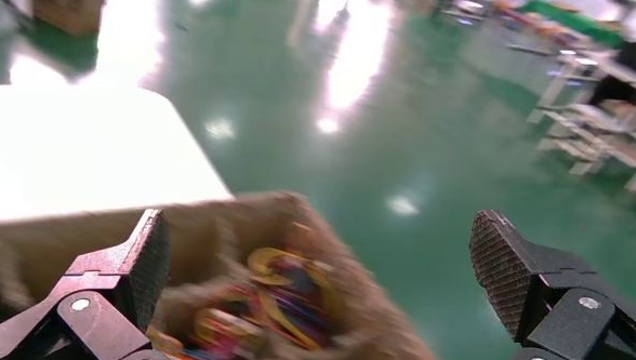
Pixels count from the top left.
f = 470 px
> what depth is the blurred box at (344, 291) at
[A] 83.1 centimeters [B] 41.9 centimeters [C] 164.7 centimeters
B
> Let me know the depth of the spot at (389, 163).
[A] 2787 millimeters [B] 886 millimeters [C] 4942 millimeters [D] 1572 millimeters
A
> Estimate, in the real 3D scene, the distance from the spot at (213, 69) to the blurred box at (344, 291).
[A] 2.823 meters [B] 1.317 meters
A
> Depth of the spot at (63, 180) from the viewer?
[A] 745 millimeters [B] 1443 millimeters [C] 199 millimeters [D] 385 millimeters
A
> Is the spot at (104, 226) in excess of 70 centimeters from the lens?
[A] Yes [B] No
B
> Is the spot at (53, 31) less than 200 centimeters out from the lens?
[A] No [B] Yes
A
